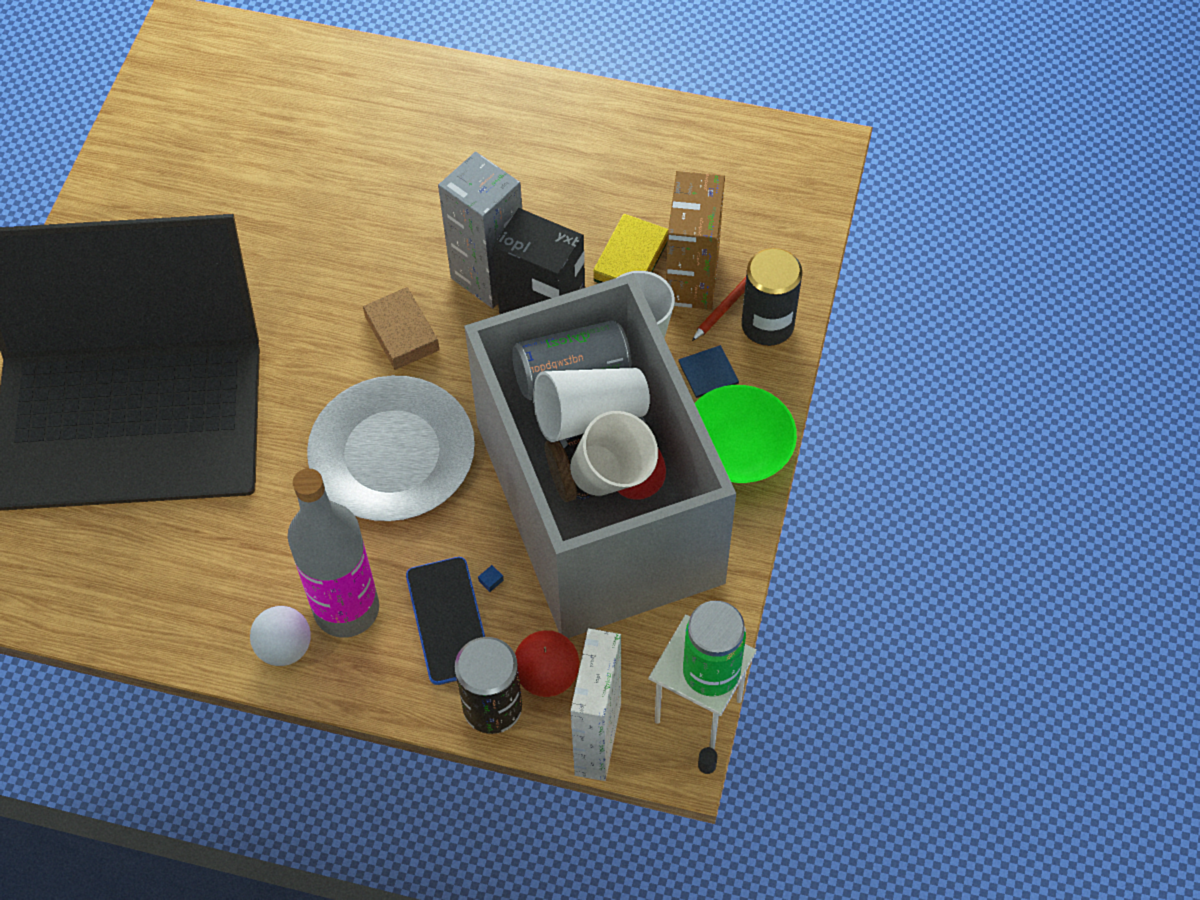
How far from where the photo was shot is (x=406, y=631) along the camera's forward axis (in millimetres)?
2097

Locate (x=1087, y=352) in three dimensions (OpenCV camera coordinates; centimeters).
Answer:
(80.0, -16.0, 303.3)

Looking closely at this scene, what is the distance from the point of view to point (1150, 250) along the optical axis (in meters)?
3.132

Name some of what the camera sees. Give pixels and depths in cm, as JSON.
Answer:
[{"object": "cap", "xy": [707, 760], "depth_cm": 198.8}, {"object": "bowl", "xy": [748, 431], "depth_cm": 221.8}]

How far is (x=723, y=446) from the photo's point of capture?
2208 millimetres

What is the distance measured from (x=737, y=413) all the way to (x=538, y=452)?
0.245 metres

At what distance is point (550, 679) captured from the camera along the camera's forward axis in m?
2.007

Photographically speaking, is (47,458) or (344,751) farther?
(344,751)

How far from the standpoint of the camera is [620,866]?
2616 millimetres

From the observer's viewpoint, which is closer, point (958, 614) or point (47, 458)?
point (47, 458)

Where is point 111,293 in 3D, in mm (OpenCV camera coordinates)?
(-584, -187, 2210)

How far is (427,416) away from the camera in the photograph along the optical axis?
7.316 ft

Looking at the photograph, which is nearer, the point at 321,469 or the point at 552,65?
the point at 321,469

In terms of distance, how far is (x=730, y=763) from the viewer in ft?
8.825

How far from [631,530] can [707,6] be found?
175.6 cm

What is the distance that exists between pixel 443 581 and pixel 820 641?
850mm

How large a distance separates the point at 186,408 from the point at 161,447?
0.059m

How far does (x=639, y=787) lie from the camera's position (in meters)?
2.004
